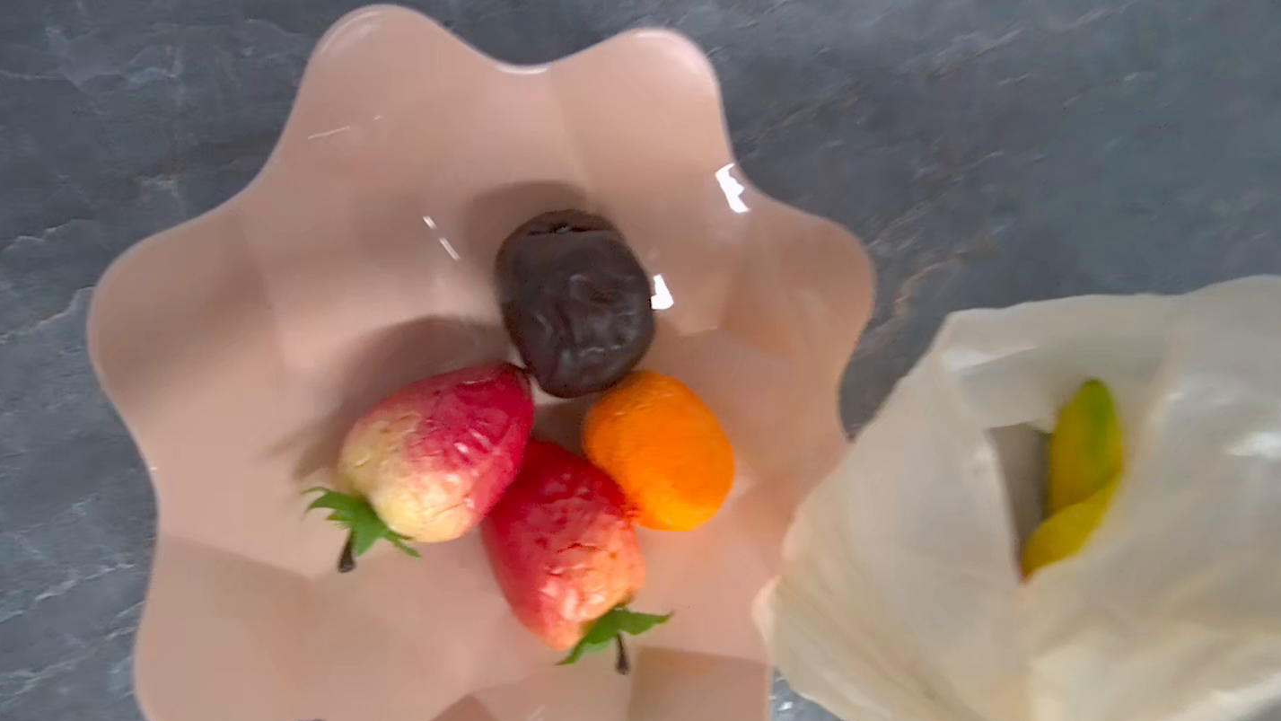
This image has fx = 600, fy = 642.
Does a push to the left in the image carry the strawberry @ (430, 458) toward or away from the glossy orange-yellow fruit @ (658, 444)?
away from
Suppose the glossy orange-yellow fruit @ (658, 444) is to be moved into the strawberry @ (430, 458)'s column of the photo. Is the needed shift toward the right?
no
In a list sorted by increasing x-coordinate, would an object exactly at the image centre come after or before the plastic bag @ (1238, 585)?
before
